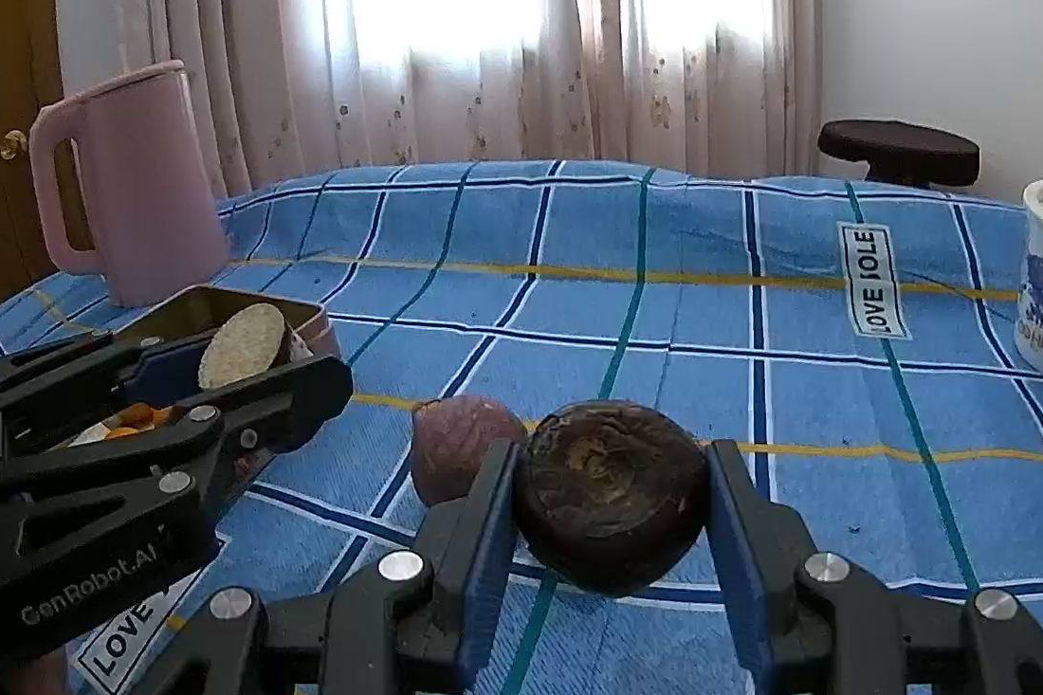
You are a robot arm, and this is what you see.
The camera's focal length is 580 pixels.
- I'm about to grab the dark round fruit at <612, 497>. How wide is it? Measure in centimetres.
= 3.8
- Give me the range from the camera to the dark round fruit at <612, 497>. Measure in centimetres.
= 10.2
